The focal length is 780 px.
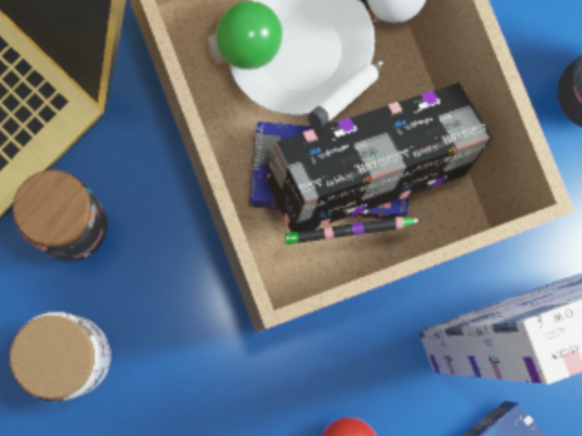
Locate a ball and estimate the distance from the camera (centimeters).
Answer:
[249,35], 77.3 centimeters

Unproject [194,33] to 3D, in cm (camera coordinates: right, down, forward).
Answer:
(-11.2, -20.8, 91.3)

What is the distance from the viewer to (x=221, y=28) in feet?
2.576

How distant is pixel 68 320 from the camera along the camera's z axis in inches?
29.31

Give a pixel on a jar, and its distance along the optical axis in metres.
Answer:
(59, 216), 0.750 metres

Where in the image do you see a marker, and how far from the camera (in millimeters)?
[343, 95], 763 millimeters

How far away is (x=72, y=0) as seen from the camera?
2.486 ft

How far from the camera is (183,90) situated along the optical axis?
0.728m

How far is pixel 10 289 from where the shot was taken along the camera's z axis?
2.776 feet

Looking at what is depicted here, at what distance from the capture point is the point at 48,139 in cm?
86.7

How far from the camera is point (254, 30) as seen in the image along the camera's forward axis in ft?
2.536

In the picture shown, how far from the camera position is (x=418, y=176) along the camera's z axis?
2.564 feet
